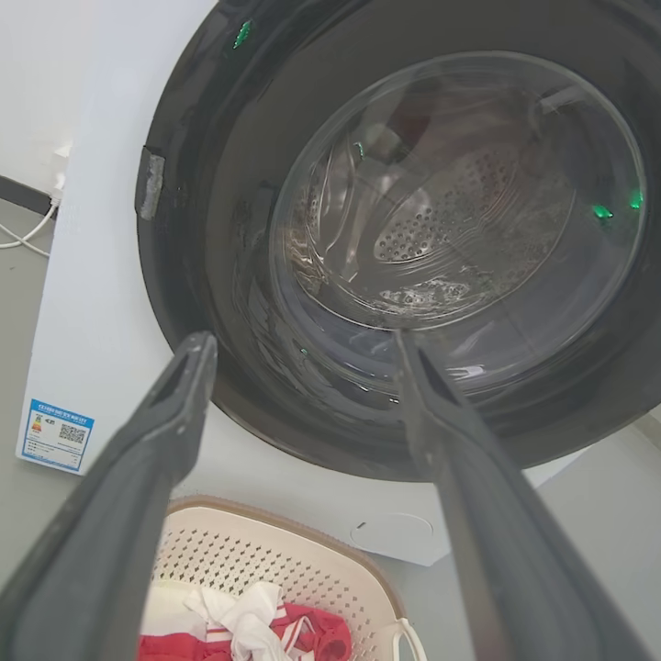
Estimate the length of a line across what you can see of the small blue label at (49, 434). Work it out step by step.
True span ≈ 7.3 cm
Opposite edges: (24, 427), (86, 446)
Apparent span = √((86 - 24)² + (446 - 427)²) = 65 px
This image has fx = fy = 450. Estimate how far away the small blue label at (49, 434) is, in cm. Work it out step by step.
Depth = focal length · true span / apparent span = 450 · 7.3 / 65 = 50.5 cm
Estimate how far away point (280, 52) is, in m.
0.286
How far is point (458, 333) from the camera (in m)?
0.478
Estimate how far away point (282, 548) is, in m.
0.520
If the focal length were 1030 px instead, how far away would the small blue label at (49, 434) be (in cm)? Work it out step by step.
Depth = focal length · true span / apparent span = 1030 · 7.3 / 65 = 115.7 cm
